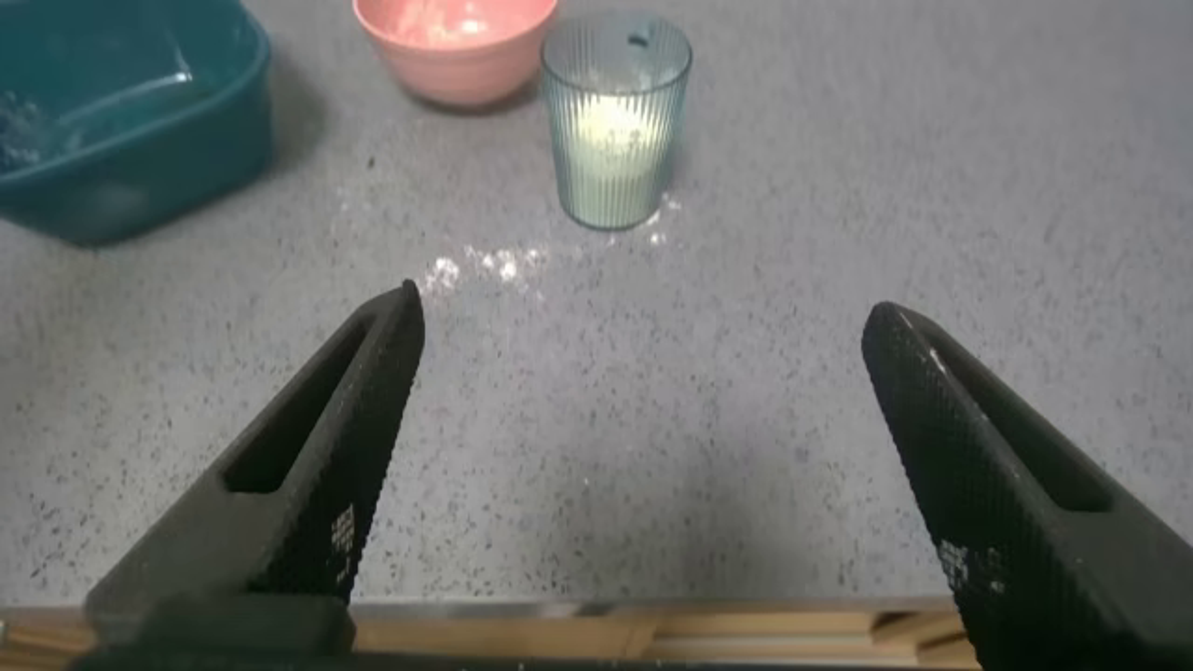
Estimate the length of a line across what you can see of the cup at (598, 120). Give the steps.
Actual size ≈ 7.7 cm
Edges: (548, 120), (681, 120)
Size in pixels = 681 − 548 = 133 px
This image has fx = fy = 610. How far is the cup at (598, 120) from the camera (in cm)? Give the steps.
Depth = focal length × actual size ÷ size in pixels = 610 × 7.7 ÷ 133 = 35.3 cm
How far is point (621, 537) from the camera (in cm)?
29.5
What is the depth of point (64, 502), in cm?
30.4
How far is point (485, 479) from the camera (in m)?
0.311
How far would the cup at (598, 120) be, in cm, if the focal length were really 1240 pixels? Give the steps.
Depth = focal length × actual size ÷ size in pixels = 1240 × 7.7 ÷ 133 = 71.8 cm
